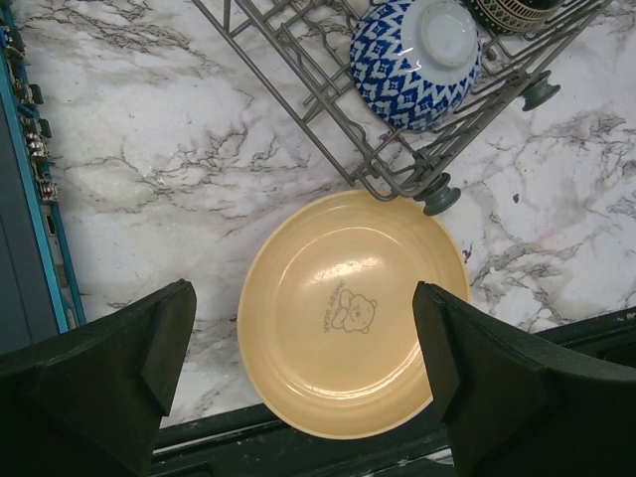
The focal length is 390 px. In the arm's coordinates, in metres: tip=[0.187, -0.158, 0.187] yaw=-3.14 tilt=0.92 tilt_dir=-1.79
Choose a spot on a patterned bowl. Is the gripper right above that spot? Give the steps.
Patterned bowl: at (415, 50)
Where the gripper would land: (259, 271)
Offset right in the picture ≈ 0.113 m
Offset up in the picture ≈ 0.167 m
Picture right, in the arm's axes = (cos(yaw), sin(yaw)) = (cos(-3.14), sin(-3.14)) = (-1.000, -0.002)
Picture up, in the arm's axes = (-sin(yaw), cos(yaw)) = (0.002, -1.000)
Move = offset right × picture right + offset up × picture up = 0.113 × (-1.000, -0.002) + 0.167 × (0.002, -1.000) = (-0.113, -0.167) m
New position = tip + move = (0.187, -0.158) + (-0.113, -0.167) = (0.074, -0.325) m
Distance to move = √((-0.113)² + (-0.167)²) = 0.202 m
Lined up (within 0.02 m)? 0.202 ≥ 0.02, so no
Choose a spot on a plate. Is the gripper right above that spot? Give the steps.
Plate: at (332, 353)
Where the gripper would land: (259, 271)
Offset right in the picture ≈ 0.065 m
Offset up in the picture ≈ -0.071 m
Picture right, in the arm's axes = (cos(yaw), sin(yaw)) = (cos(-3.14), sin(-3.14)) = (-1.000, -0.002)
Picture up, in the arm's axes = (-sin(yaw), cos(yaw)) = (0.002, -1.000)
Move = offset right × picture right + offset up × picture up = 0.065 × (-1.000, -0.002) + (-0.071) × (0.002, -1.000) = (-0.065, 0.071) m
New position = tip + move = (0.187, -0.158) + (-0.065, 0.071) = (0.122, -0.087) m
Distance to move = √((-0.065)² + 0.071²) = 0.096 m
Lined up (within 0.02 m)? 0.096 ≥ 0.02, so no
